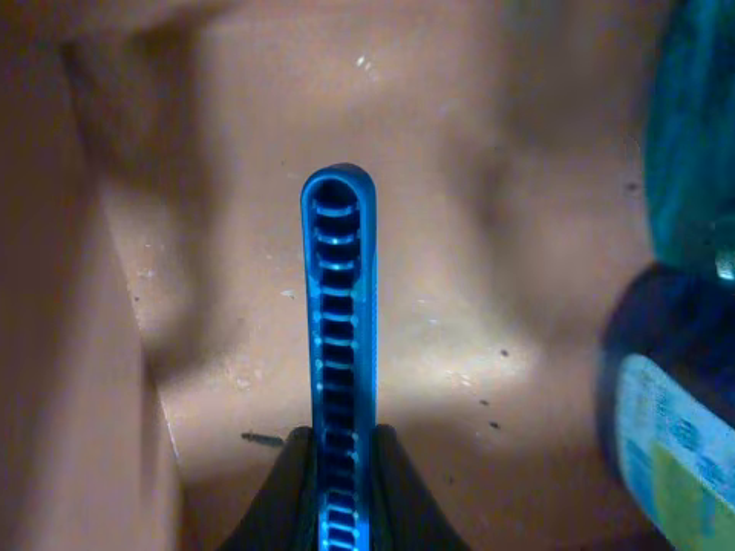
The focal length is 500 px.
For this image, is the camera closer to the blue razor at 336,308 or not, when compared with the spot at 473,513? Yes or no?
Yes.
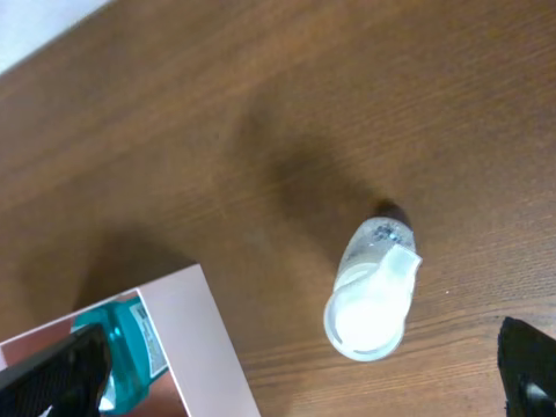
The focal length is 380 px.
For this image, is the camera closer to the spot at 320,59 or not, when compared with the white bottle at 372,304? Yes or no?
No.
